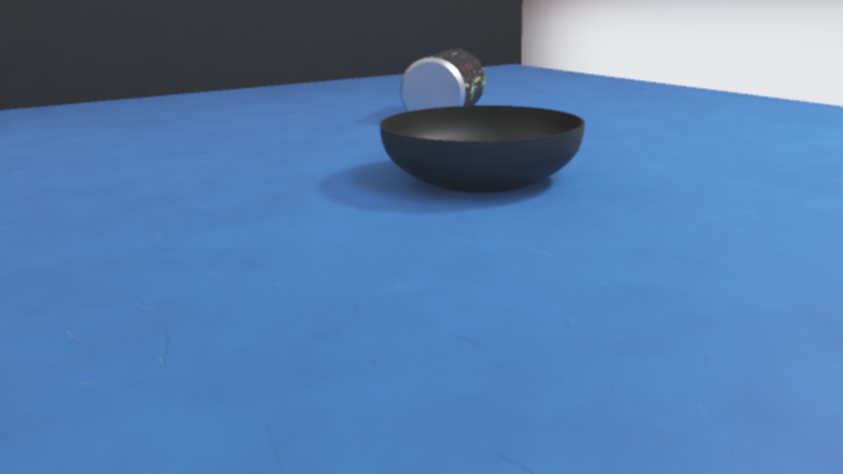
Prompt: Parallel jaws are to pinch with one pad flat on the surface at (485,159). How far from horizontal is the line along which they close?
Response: 13 deg

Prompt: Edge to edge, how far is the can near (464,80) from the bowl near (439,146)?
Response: 0.15 m

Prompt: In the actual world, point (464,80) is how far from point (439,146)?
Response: 0.31 m

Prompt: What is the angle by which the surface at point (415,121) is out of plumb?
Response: 8 deg

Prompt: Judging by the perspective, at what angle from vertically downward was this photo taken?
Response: 71 deg

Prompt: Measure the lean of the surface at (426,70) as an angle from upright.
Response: 1 deg

